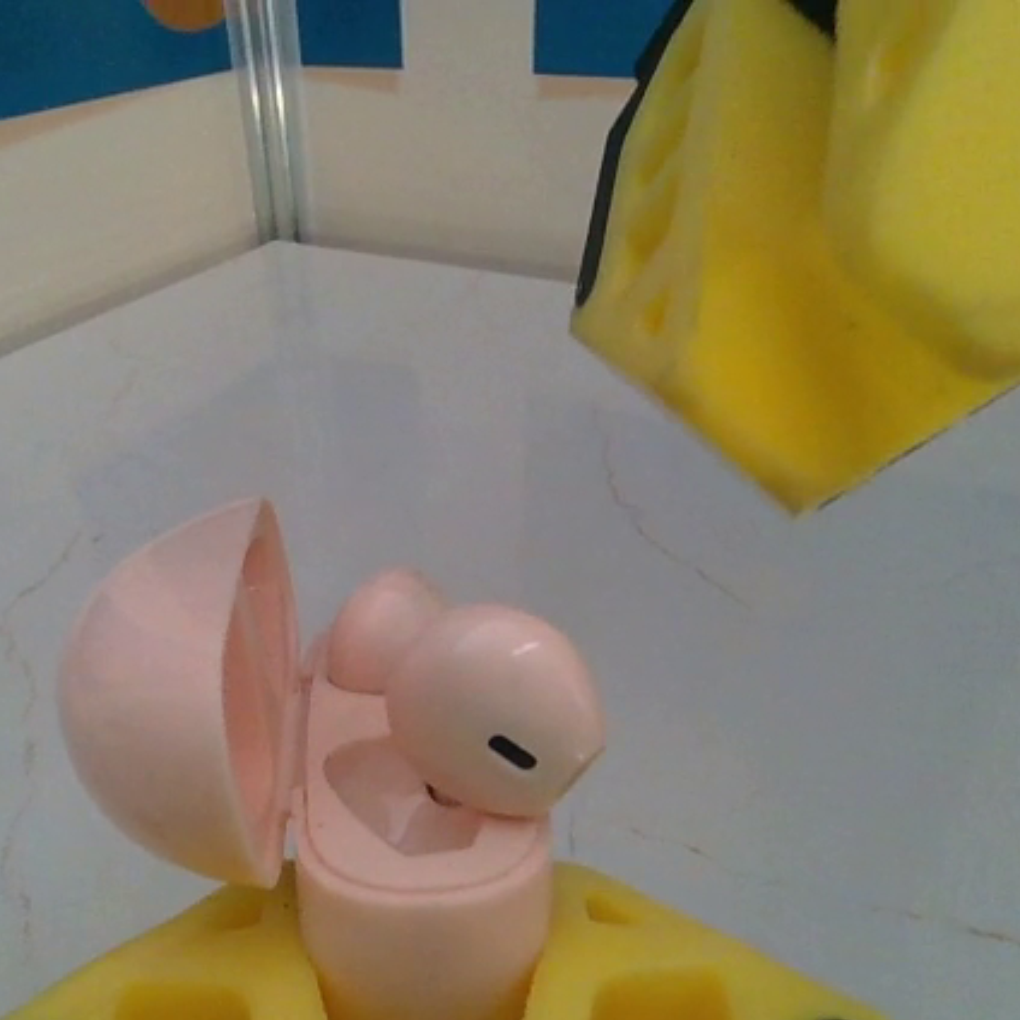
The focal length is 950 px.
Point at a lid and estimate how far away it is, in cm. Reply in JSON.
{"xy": [176, 691], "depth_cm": 6.6}
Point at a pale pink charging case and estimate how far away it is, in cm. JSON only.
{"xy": [212, 739], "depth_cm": 6.4}
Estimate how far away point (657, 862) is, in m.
0.267
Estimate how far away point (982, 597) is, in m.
0.360
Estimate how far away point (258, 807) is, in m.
0.074
